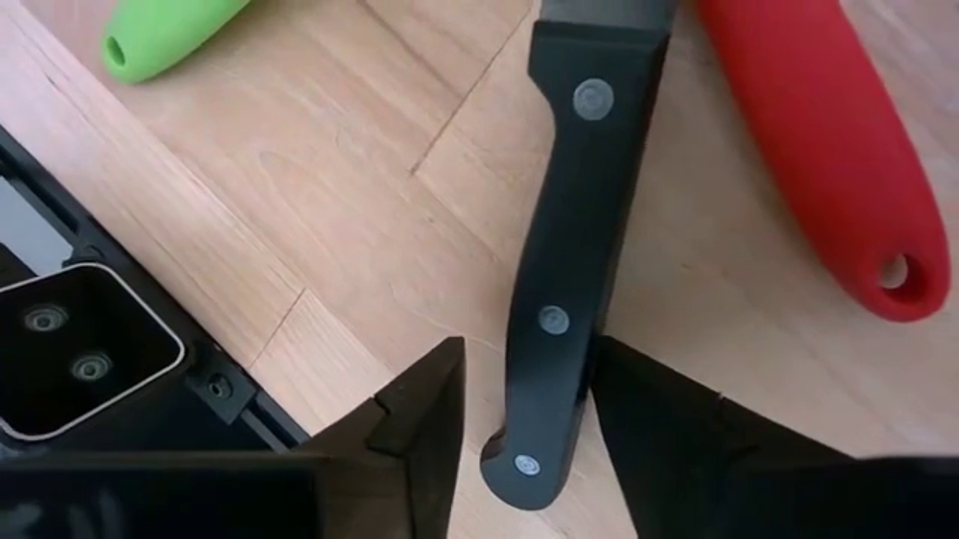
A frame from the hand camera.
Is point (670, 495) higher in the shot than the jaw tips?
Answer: no
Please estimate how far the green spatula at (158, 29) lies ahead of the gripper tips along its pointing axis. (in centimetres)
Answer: 2.9cm
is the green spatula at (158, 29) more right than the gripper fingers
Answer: no
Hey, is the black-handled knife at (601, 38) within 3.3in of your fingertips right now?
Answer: yes
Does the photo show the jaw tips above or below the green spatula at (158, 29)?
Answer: below
